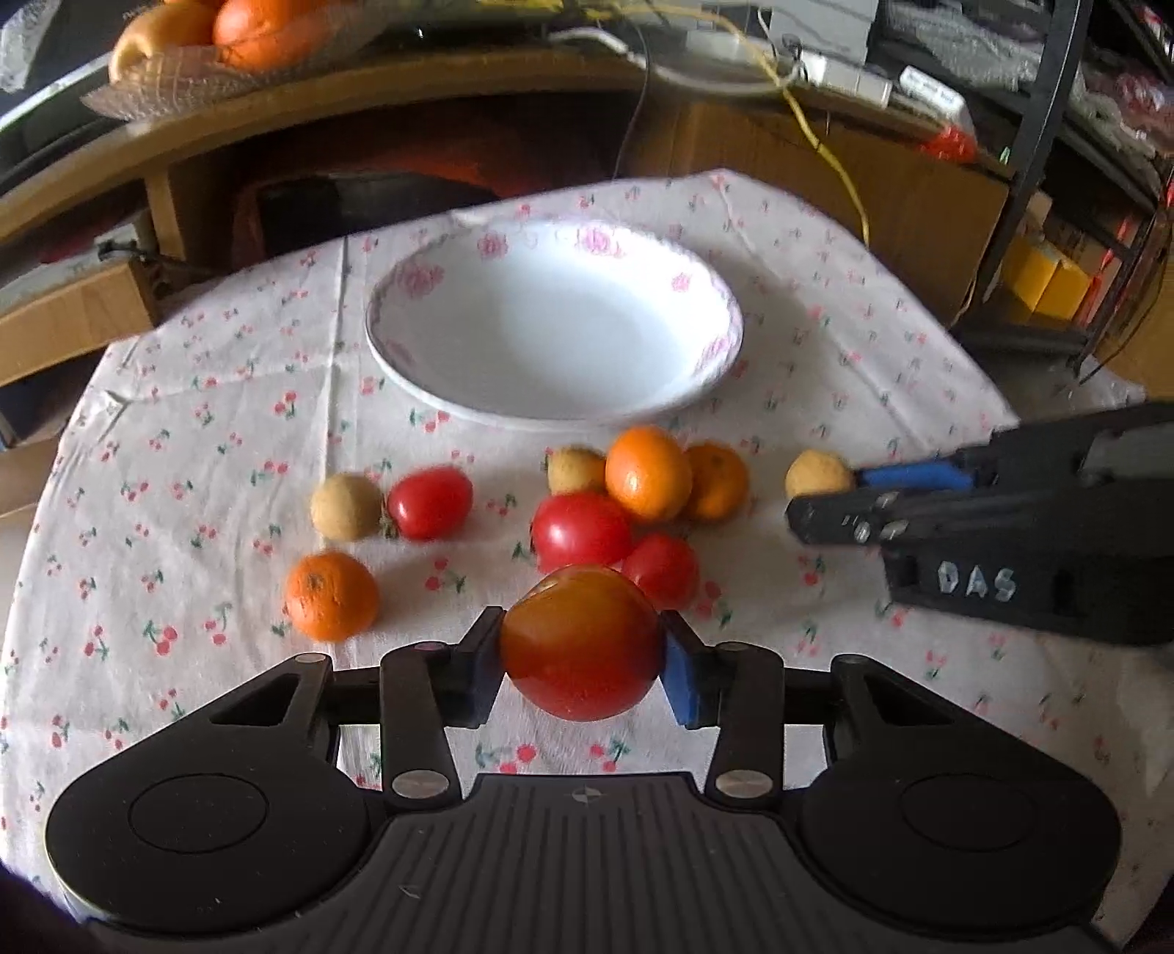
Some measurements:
The width across the red tomato at (x=430, y=505) works out to 3.3cm.
The real width of the big tomato at (x=580, y=643) is roughly 3.8cm.
